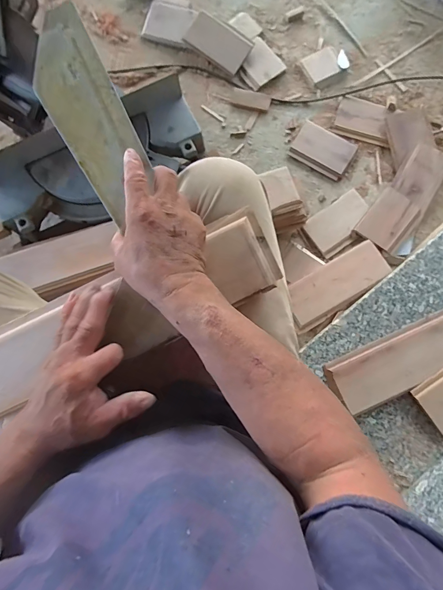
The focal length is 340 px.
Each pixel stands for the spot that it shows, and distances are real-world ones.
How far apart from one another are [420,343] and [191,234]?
0.47 metres

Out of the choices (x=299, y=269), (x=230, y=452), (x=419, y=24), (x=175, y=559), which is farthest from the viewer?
(x=419, y=24)

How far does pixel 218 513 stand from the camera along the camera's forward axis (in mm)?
247

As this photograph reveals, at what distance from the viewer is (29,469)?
341mm

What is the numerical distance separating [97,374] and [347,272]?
560 mm

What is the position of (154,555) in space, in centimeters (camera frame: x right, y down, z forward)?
(-4.3, 16.6, 21.9)

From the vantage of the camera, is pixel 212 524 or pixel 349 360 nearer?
pixel 212 524

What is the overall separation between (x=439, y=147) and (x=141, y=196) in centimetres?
79.3

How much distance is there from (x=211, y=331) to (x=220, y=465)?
0.384 ft

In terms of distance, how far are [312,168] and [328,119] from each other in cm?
13.1

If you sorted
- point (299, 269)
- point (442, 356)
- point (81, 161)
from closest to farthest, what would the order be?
point (81, 161), point (442, 356), point (299, 269)

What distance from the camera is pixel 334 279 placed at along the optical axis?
72.8 centimetres

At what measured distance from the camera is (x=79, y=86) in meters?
0.39

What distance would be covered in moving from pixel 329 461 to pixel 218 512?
0.318 ft

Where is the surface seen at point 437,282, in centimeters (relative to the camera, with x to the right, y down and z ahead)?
(39.2, -2.2, 62.7)

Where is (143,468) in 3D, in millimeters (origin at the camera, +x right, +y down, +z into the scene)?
(-68, 150, 298)

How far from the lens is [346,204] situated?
2.577ft

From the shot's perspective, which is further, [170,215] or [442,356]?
[442,356]

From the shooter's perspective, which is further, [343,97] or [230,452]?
[343,97]

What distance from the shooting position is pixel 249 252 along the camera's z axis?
1.273 ft

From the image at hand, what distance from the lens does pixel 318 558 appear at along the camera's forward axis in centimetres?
22.1

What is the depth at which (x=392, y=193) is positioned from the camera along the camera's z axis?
2.453 feet

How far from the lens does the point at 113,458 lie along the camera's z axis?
0.33 meters
